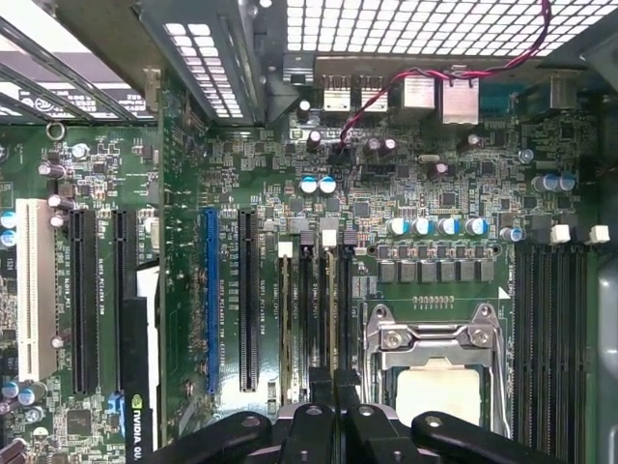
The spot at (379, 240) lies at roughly 198 millimeters from the camera.
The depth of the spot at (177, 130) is 136 millimeters.
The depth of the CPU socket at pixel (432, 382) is 194 millimeters.
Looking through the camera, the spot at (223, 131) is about 194 millimeters away.
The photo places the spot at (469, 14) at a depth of 131 millimeters.
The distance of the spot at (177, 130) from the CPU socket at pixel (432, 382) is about 167 millimeters.
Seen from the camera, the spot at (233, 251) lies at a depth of 195 millimeters.
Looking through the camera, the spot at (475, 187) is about 201 millimeters away.
